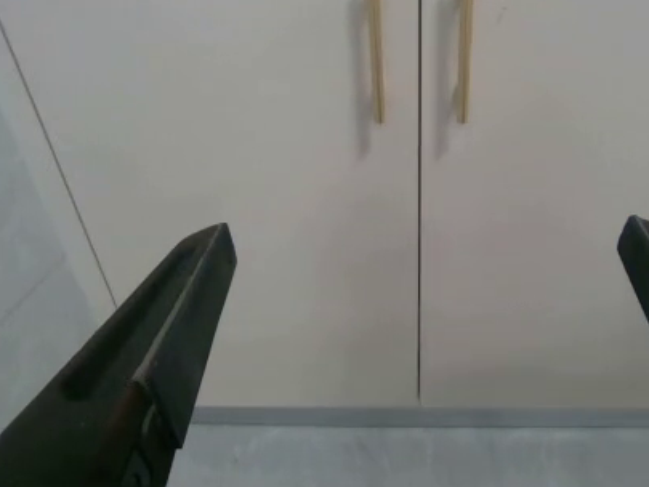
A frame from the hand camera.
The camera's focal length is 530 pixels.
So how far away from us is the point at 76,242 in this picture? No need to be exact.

The depth is 68 centimetres.

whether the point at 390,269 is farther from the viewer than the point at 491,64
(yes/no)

yes

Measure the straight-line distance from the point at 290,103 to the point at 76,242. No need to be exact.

Estimated: 33 centimetres.

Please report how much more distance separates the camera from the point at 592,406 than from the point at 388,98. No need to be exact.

by 20 centimetres

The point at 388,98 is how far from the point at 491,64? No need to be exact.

It comes to 10 centimetres.

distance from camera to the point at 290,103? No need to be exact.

54 centimetres or so.

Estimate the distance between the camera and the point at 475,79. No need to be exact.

I'd estimate 50 centimetres.

